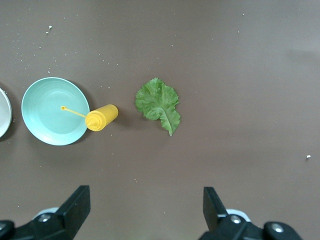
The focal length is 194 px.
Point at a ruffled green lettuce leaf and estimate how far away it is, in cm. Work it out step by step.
Location: (159, 104)
Edges: (140, 89), (180, 118)
Span in the image = sqrt((180 - 140)**2 + (118 - 89)**2) = 49 px
True span ~ 14.5 cm
Distance = focal length * true span / span in the image = 194 * 14.5 / 49 = 57.4 cm
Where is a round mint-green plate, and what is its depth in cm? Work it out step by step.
Location: (54, 111)
Edges: (49, 144), (60, 78)
Span in the image = sqrt((60 - 49)**2 + (144 - 78)**2) = 67 px
True span ~ 19.8 cm
Distance = focal length * true span / span in the image = 194 * 19.8 / 67 = 57.3 cm
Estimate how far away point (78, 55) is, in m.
0.545
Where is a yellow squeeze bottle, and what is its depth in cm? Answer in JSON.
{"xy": [100, 118], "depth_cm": 42.9}
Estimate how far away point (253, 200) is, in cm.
62.4
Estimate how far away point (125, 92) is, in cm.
56.4
